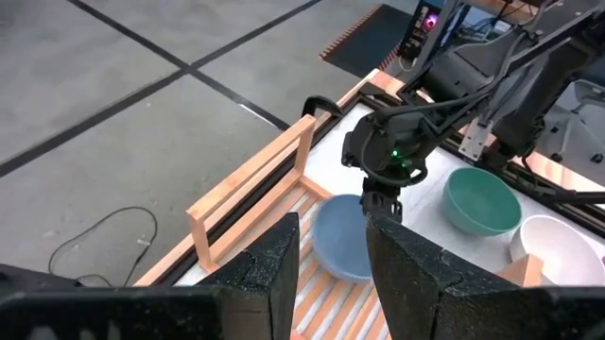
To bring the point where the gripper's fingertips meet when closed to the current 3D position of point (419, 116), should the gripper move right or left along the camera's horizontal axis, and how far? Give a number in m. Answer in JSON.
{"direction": "right", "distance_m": 0.122}

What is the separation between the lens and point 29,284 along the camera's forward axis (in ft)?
2.251

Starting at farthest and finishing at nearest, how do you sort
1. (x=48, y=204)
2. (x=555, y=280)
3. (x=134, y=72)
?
(x=134, y=72)
(x=48, y=204)
(x=555, y=280)

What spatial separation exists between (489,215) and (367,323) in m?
0.355

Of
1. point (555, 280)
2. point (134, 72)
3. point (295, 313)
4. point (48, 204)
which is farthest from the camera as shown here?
point (134, 72)

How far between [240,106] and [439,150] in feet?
5.171

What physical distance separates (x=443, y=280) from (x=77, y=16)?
3.217 m

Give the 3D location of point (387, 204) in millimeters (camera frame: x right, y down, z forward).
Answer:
(113, 43, 423)

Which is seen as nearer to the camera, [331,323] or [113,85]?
[331,323]

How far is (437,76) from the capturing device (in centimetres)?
36.8

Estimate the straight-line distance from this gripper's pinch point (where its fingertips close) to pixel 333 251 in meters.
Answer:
0.395

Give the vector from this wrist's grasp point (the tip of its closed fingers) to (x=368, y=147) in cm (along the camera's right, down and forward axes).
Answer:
(6.8, -5.1, 27.4)

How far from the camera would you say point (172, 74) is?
7.111ft

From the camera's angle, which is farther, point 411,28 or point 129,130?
point 411,28

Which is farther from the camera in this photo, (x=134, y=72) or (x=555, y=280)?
(x=134, y=72)

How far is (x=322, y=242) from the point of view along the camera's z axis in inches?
19.25

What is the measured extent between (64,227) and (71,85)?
1052 millimetres

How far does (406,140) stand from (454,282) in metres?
0.324

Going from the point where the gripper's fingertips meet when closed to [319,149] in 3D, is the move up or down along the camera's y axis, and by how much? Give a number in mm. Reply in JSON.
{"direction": "up", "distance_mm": 73}

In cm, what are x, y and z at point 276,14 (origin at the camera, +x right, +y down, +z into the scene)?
(-28.5, -157.2, 300.9)

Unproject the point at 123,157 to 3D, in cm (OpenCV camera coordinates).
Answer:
(-98.5, -8.8, 164.5)

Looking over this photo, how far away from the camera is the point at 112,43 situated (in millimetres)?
2256

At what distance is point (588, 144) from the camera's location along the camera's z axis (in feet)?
8.349

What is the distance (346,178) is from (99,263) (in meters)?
1.208

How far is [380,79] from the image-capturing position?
91.9cm

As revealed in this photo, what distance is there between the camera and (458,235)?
620 millimetres

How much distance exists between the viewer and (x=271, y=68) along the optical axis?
7.968 ft
